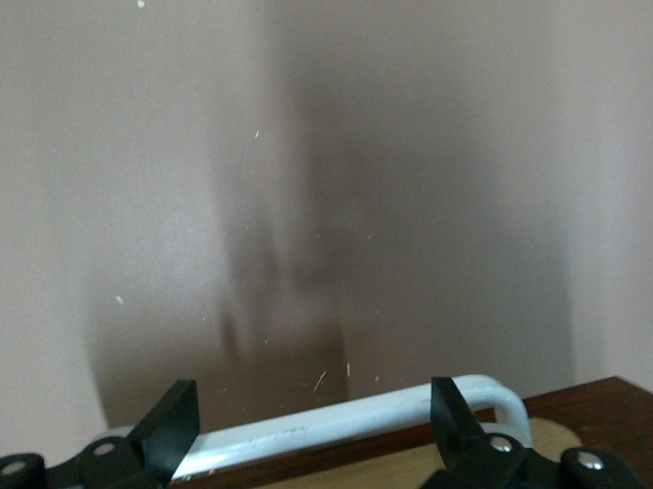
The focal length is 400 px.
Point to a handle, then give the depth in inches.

(347,420), 5.9 inches

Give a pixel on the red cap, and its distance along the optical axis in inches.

I don't see a red cap.

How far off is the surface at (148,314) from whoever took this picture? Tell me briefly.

Roughly 10.5 inches from the viewpoint.

